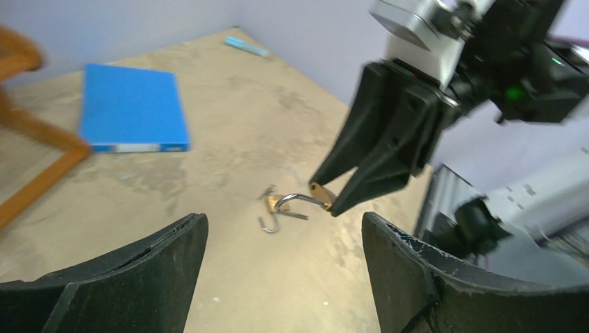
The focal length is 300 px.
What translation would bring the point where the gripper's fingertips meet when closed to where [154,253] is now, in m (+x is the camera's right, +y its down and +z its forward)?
(-0.038, 0.002, -0.054)

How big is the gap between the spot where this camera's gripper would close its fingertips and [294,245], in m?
0.363

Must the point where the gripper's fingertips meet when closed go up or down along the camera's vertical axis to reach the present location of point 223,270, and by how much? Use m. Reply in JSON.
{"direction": "down", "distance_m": 0.120}

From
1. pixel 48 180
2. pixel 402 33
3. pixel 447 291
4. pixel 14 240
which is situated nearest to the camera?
pixel 447 291

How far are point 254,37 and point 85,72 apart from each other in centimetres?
49.6

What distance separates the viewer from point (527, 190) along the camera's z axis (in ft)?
1.531

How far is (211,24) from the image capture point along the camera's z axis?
2.621 ft

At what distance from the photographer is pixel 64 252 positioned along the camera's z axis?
0.364m

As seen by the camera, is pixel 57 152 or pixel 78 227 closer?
pixel 78 227

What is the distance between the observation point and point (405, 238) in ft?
0.349

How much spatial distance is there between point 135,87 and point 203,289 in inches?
16.05

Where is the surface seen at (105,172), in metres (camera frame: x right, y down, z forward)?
(-0.294, 0.005, 0.450)

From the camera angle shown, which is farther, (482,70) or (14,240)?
(14,240)

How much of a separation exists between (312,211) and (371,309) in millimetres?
192

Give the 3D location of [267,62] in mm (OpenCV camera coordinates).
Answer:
(-87, -298, 834)

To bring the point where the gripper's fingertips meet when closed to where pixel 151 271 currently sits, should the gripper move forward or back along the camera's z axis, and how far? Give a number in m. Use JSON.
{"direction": "back", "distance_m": 0.056}

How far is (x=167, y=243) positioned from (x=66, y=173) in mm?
434

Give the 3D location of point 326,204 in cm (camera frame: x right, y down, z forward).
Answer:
(2.4, 3.0, 26.1)

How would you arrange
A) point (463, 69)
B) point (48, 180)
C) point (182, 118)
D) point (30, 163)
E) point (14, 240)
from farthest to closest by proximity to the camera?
point (182, 118) > point (30, 163) > point (48, 180) > point (14, 240) > point (463, 69)

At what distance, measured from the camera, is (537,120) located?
281 mm

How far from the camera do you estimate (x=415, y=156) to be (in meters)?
0.248

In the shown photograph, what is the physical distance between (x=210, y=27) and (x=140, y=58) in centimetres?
24.0

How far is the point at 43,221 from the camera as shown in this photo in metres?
0.376

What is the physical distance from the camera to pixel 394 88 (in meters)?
0.239

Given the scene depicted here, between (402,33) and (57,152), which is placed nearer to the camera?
(402,33)

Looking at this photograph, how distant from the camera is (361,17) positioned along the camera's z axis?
28.80 inches

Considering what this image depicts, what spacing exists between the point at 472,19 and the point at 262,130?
488mm
